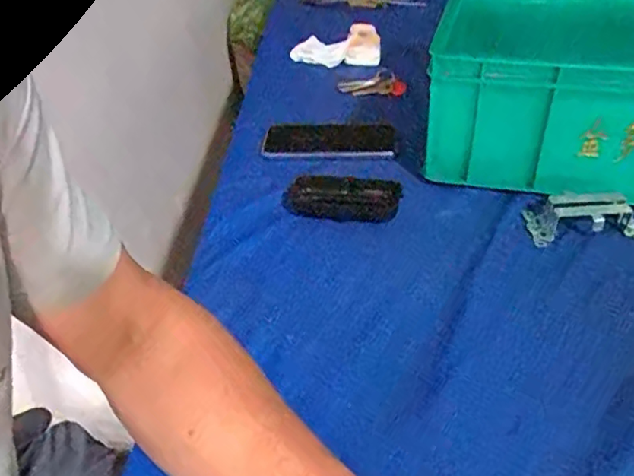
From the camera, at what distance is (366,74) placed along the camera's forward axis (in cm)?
91.5

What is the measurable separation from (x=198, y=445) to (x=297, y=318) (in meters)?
0.33

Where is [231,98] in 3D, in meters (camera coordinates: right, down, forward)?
(-0.255, -0.417, 1.719)

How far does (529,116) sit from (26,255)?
47.8 cm

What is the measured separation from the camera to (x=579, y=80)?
0.53 metres

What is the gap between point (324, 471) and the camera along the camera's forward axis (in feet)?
1.02

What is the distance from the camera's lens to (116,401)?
14.38 inches

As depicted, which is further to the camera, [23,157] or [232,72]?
[232,72]

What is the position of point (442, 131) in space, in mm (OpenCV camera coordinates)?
(134, -115, 619)

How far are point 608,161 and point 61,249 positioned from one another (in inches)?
19.87

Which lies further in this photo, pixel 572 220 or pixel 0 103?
pixel 572 220

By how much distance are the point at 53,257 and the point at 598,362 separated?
0.48 metres

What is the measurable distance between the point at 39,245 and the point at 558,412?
0.48m

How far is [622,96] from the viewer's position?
52.2 cm

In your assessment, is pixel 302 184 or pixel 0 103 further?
pixel 302 184

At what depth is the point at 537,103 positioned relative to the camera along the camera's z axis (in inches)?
22.21

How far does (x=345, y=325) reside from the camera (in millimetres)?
655

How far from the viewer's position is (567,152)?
0.59m

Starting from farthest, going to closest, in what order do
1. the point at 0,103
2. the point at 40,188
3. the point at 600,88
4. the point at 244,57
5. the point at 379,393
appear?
the point at 244,57
the point at 379,393
the point at 600,88
the point at 40,188
the point at 0,103

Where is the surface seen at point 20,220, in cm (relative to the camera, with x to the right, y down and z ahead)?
(-15.3, -0.9, 29.7)

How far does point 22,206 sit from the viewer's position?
0.30 meters

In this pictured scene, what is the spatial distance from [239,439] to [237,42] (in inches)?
60.91

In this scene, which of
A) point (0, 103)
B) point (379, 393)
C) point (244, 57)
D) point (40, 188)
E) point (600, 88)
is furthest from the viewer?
point (244, 57)
